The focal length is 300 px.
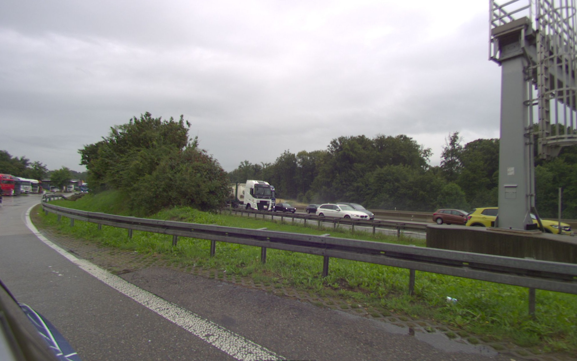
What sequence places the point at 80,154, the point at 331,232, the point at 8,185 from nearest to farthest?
the point at 331,232, the point at 80,154, the point at 8,185

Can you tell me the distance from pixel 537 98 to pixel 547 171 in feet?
241

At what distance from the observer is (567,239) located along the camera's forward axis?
21.8 ft

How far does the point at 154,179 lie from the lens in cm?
1251

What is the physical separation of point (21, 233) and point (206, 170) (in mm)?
6838

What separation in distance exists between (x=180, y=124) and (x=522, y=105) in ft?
52.0

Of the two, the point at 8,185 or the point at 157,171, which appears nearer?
the point at 157,171

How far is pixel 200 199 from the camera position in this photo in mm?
12786

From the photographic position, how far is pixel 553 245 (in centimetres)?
685

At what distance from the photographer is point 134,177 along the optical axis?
14.6m

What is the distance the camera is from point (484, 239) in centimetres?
802

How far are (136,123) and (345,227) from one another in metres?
14.2

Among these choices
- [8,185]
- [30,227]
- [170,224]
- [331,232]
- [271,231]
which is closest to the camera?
[170,224]

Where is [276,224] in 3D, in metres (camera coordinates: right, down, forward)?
(-0.52, 3.05, 21.00)

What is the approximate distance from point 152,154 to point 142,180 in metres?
1.36

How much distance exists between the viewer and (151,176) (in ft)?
41.8

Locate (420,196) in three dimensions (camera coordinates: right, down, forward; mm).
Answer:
(33700, 4124, 74109)

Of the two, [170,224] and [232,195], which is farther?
[232,195]

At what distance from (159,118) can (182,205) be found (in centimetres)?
776

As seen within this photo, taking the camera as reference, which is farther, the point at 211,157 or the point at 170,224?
the point at 211,157

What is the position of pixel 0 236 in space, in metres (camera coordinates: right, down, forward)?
(-8.80, 1.72, 9.29)

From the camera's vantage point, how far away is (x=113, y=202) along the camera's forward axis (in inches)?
742

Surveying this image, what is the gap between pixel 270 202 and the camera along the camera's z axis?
35.7m
